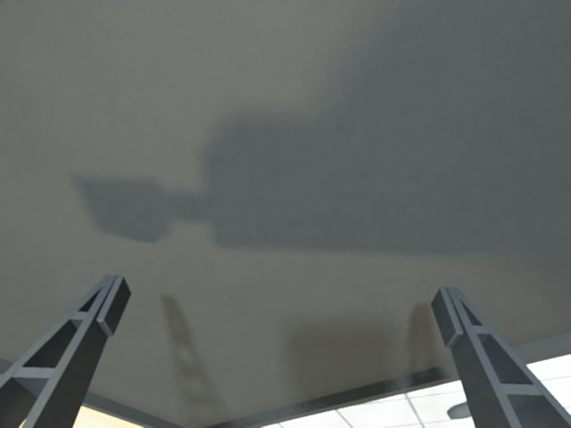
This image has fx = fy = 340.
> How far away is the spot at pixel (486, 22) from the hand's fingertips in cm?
roughly 9.2 centimetres
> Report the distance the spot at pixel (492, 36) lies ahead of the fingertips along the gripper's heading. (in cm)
Approximately 2.1 centimetres.
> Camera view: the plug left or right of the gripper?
Right, as far as I can tell.
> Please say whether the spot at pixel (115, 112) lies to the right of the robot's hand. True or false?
False.
